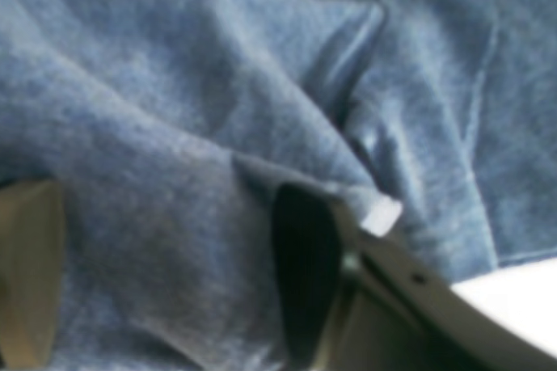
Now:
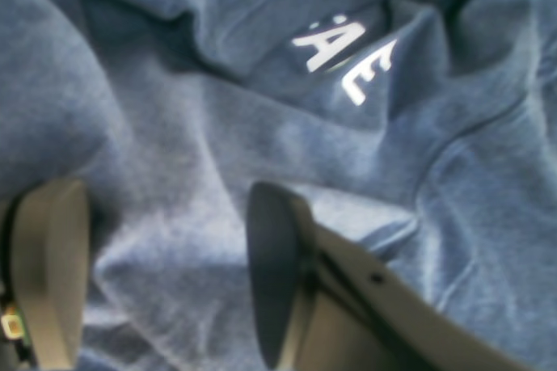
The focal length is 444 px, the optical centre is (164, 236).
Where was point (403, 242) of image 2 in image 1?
[374, 42]
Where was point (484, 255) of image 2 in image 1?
[509, 16]
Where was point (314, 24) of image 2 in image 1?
out of view
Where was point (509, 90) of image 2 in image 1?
out of view
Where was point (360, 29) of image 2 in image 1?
out of view
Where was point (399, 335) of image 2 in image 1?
on the gripper
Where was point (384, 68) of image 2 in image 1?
out of view
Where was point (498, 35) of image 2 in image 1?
out of view
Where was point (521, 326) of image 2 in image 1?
out of view
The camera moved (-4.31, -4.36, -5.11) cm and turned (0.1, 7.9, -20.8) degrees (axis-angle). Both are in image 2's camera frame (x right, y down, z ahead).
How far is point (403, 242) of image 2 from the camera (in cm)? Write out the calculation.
In image 1: (374, 42)
Lens distortion: small
Without the rotation = (374, 42) rotated by (-0.1, -7.9, 20.8) degrees = (355, 126)
Shift in y = 126 - 242 = -116 px
Pixels from centre = 126 - 236 = -110 px
Depth = (focal length × move down - pixels from centre × move ahead) / shift = (444 × (-4.36) - (-110) × (-5.11)) / (-116) = (-1935.84 - 562.1) / (-116) = -2497.94 / (-116) = 21.5 cm
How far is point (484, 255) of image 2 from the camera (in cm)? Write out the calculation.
In image 1: (509, 16)
Lens distortion: small
Without the rotation = (509, 16) rotated by (-0.1, -7.9, 20.8) degrees = (468, 151)
Shift in y = 151 - 255 = -104 px
Pixels from centre = 151 - 236 = -85 px
Depth = (focal length × move down - pixels from centre × move ahead) / shift = (444 × (-4.36) - (-85) × (-5.11)) / (-104) = (-1935.84 - 434.35) / (-104) = -2370.19 / (-104) = 22.8 cm
